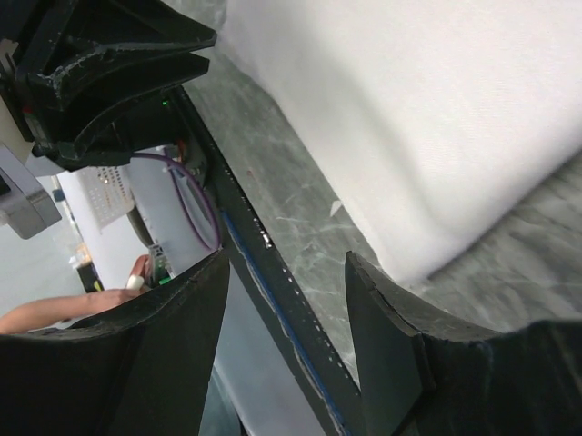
Query: Tell me: pixel column 217, row 324 or pixel column 298, row 343, which is nearer the camera?
(1) pixel column 217, row 324
(2) pixel column 298, row 343
Result: 1
Query: Tell me: pixel column 425, row 247 or pixel column 135, row 59, which is nearer the camera?
(1) pixel column 425, row 247
(2) pixel column 135, row 59
Result: 1
Query: Tell me: pixel column 271, row 268 or pixel column 277, row 100, which is nearer the camera?
(1) pixel column 271, row 268
(2) pixel column 277, row 100
Result: 2
Query: What is the distance between the camera and pixel column 475, row 81?
(1) 38.9 centimeters
(2) 14.6 centimeters
(3) 23.8 centimeters
(4) 8.9 centimeters
Result: 2
